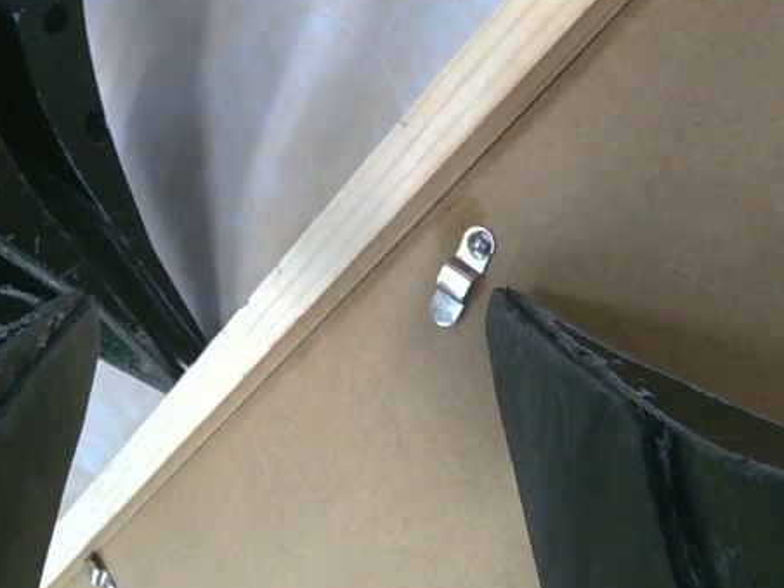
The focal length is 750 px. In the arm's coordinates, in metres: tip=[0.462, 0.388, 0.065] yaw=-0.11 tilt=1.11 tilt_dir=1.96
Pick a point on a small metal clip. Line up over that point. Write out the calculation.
Small metal clip: pixel (457, 274)
Going straight down, the gripper lands at: (400, 295)
Offset right in the image: about 0.016 m
Offset up in the image: about 0.005 m
Image right, in the arm's axes = (cos(yaw), sin(yaw)) = (cos(-0.11), sin(-0.11)) = (0.994, -0.110)
Image up, in the arm's axes = (-sin(yaw), cos(yaw)) = (0.110, 0.994)
Move = offset right * image right + offset up * image up = 0.016 * (0.994, -0.110) + 0.005 * (0.110, 0.994) = (0.016, 0.003) m
New position = tip + move = (0.462, 0.388) + (0.016, 0.003) = (0.478, 0.391) m
Length of the move = sqrt(0.016^2 + 0.003^2) = 0.016 m
Lined up before the move (within 0.02 m)? 0.016 < 0.02, so yes
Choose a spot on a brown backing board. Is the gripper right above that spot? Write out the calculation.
Brown backing board: pixel (758, 193)
Going straight down, the gripper lands at: (400, 295)
Offset right in the image: about 0.074 m
Offset up in the image: about 0.021 m
Image right, in the arm's axes = (cos(yaw), sin(yaw)) = (cos(-0.11), sin(-0.11)) = (0.994, -0.110)
Image up, in the arm's axes = (-sin(yaw), cos(yaw)) = (0.110, 0.994)
Move = offset right * image right + offset up * image up = 0.074 * (0.994, -0.110) + 0.021 * (0.110, 0.994) = (0.076, 0.013) m
New position = tip + move = (0.462, 0.388) + (0.076, 0.013) = (0.538, 0.401) m
Length of the move = sqrt(0.076^2 + 0.013^2) = 0.077 m
Lined up (within 0.02 m)? 0.077 >= 0.02, so no
